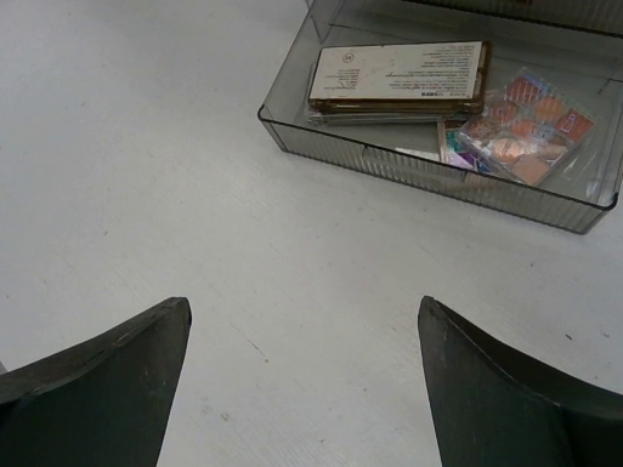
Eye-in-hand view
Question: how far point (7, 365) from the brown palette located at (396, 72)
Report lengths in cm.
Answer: ~38.4 cm.

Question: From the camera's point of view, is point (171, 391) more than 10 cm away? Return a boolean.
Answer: True

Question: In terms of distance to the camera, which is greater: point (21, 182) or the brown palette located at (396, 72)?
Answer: Point (21, 182).

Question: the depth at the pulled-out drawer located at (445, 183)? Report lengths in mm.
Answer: ~327 mm.

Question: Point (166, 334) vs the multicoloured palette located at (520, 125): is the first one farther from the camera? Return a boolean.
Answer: False

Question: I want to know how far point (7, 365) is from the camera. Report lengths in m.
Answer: ~0.386 m.

